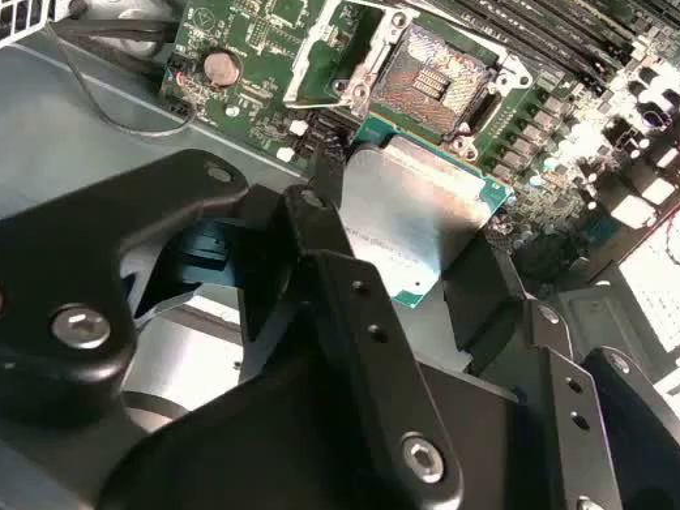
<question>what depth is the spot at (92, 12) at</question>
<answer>Approximately 30.9 centimetres.</answer>
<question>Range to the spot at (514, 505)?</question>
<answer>Approximately 7.1 centimetres.</answer>
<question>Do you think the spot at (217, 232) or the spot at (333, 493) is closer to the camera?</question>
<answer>The spot at (333, 493).</answer>
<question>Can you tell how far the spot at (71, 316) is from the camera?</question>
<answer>Approximately 6.5 centimetres.</answer>
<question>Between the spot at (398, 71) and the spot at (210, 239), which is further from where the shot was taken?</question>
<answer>The spot at (398, 71).</answer>
